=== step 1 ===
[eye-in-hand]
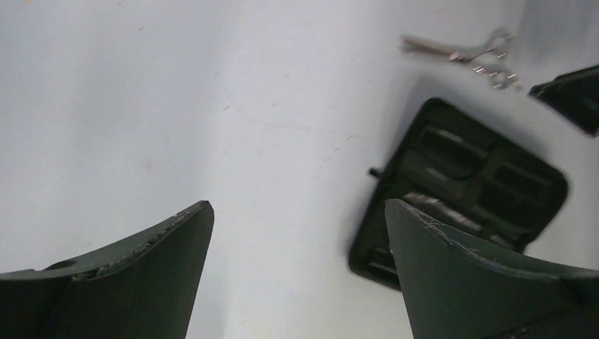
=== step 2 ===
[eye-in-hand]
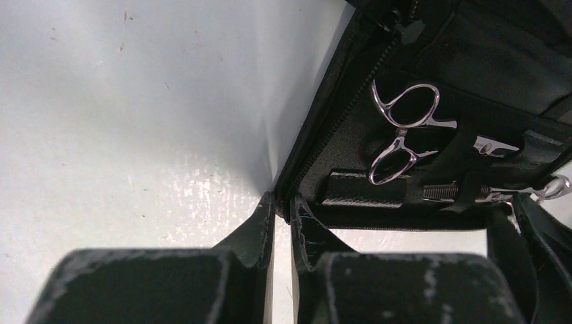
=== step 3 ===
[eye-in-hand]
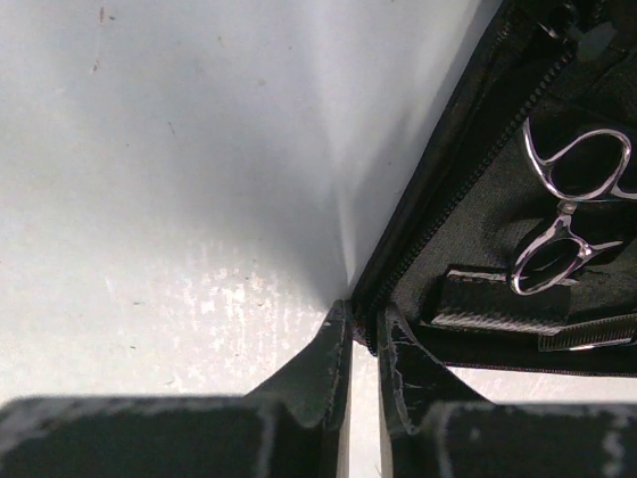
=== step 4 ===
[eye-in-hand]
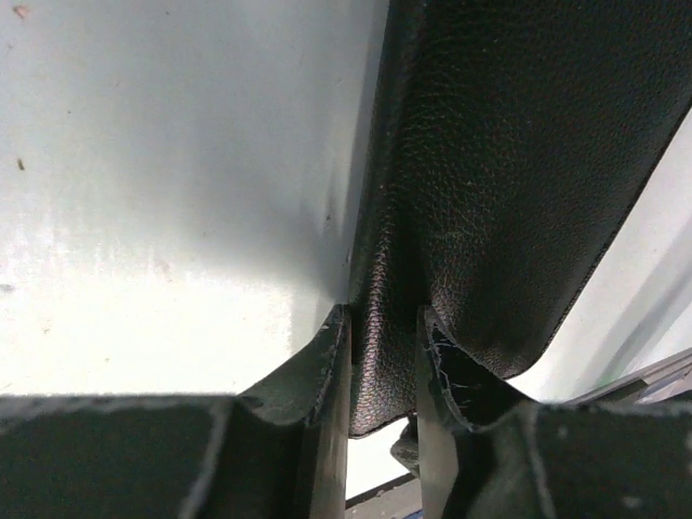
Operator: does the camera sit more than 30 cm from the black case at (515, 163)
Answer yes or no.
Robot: no
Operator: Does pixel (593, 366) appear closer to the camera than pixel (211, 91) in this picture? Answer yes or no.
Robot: no
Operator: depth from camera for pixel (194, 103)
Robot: 9.6 cm
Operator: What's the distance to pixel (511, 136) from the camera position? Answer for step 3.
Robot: 11.3 cm
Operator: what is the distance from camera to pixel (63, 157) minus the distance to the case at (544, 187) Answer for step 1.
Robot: -8.3 cm
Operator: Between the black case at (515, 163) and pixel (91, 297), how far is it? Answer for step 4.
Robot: 11.7 cm
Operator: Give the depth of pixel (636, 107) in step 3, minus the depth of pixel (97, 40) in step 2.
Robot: 3.1 cm
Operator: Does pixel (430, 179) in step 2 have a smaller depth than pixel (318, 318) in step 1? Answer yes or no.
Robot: yes
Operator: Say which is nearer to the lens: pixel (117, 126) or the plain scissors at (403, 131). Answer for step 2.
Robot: pixel (117, 126)
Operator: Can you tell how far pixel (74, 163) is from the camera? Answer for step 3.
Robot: 10.7 cm
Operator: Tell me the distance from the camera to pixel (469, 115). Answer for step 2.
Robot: 14.4 cm
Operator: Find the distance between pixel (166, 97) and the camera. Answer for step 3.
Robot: 10.3 cm
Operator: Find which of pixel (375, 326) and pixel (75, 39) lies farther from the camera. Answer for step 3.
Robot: pixel (375, 326)
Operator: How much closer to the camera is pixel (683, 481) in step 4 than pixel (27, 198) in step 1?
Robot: 24.8 cm
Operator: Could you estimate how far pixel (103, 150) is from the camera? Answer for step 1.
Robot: 28.7 cm
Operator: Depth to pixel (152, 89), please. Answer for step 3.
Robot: 10.2 cm
